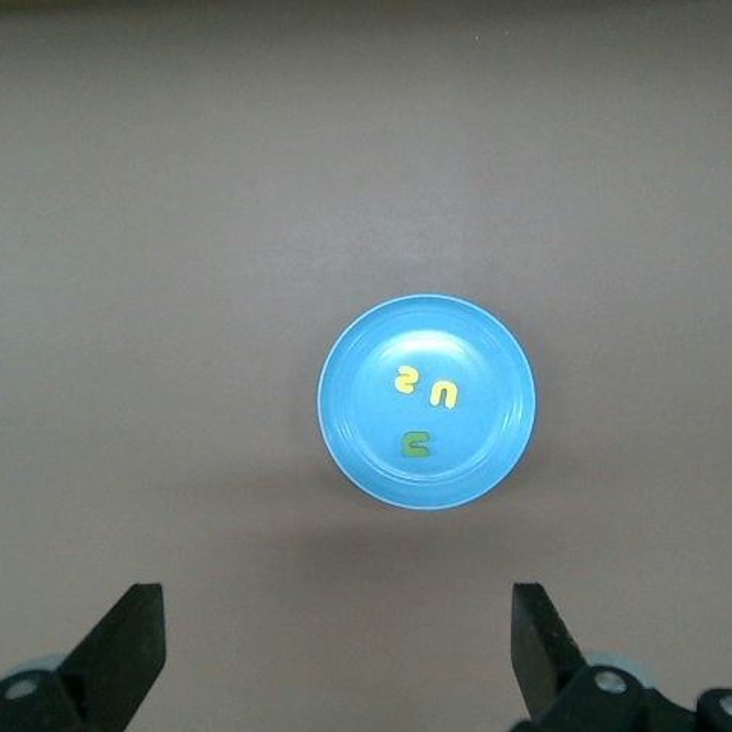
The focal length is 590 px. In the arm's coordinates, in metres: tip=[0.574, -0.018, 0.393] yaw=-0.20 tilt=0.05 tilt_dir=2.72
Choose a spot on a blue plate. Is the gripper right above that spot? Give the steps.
Blue plate: pixel (427, 382)
Spot straight below the gripper: (386, 406)
Gap right in the picture ~ 0.039 m
Gap up in the picture ~ 0.022 m
Picture right, in the arm's axes = (cos(yaw), sin(yaw)) = (cos(-0.20), sin(-0.20)) = (0.980, -0.199)
Picture up, in the arm's axes = (-sin(yaw), cos(yaw)) = (0.199, 0.980)
Move = gap right * picture right + gap up * picture up = 0.039 * (0.980, -0.199) + 0.022 * (0.199, 0.980) = (0.043, 0.014) m
Goal = tip + move = (0.574, -0.018) + (0.043, 0.014) = (0.617, -0.004) m
Length of the move = sqrt(0.043**2 + 0.014**2) = 0.045 m
Lined up (within 0.02 m)? 0.045 >= 0.02, so no
